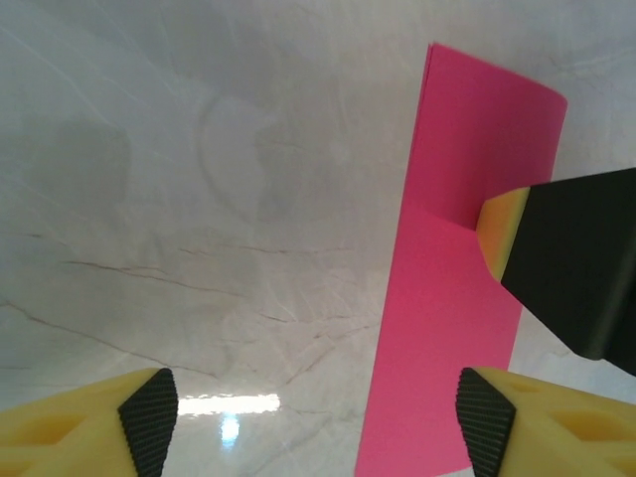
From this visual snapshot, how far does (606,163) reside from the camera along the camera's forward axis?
0.24 metres

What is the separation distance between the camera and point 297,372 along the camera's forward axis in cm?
14.0

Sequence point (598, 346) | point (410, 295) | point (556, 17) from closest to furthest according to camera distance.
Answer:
point (598, 346), point (410, 295), point (556, 17)

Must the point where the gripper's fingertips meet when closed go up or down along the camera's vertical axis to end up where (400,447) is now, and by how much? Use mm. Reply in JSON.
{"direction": "down", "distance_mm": 60}

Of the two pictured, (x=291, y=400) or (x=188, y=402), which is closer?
(x=188, y=402)

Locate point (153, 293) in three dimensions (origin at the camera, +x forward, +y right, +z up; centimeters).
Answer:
(11.0, -4.5, -1.5)

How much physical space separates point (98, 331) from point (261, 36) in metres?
0.10

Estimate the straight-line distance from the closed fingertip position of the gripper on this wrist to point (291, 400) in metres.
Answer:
0.05

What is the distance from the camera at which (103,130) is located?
0.10 meters

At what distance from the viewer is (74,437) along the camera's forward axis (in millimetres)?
61

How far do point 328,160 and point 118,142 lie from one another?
6.4 cm

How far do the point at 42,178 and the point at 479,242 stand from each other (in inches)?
6.20

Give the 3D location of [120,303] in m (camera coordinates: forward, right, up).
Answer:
(0.105, -0.052, -0.017)

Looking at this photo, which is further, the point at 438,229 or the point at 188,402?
the point at 438,229

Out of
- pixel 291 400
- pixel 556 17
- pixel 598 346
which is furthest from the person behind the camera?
pixel 556 17

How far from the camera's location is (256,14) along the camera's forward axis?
11.2 centimetres

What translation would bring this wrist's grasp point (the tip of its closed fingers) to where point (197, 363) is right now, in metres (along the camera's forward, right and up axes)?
(0.027, -0.036, -0.003)

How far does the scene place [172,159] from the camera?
0.11 metres

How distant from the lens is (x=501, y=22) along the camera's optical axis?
167mm

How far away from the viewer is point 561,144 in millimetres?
208

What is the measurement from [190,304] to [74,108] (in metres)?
0.06

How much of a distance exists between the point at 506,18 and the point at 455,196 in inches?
3.19

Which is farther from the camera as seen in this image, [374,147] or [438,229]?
[438,229]

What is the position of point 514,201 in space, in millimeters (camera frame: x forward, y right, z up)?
(140, 73, 14)

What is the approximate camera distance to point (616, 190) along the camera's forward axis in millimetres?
112

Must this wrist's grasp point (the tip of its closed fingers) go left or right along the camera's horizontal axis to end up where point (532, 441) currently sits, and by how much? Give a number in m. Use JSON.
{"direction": "right", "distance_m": 0.035}
